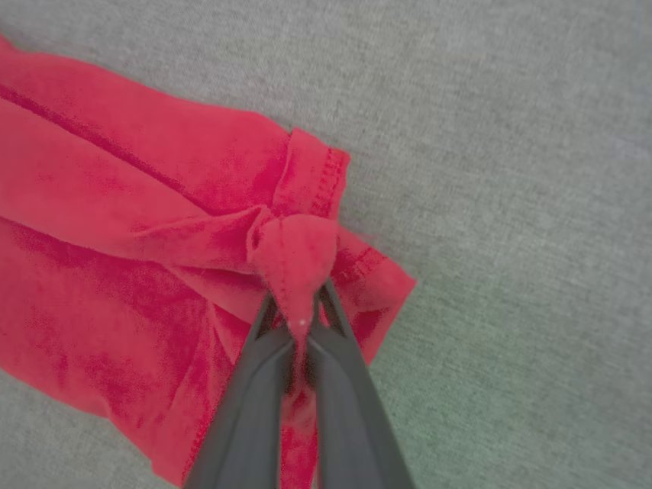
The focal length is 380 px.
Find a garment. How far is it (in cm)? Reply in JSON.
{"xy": [32, 191], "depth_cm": 13.1}
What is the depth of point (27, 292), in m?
0.143
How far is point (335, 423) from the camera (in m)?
0.061
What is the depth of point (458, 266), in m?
0.129
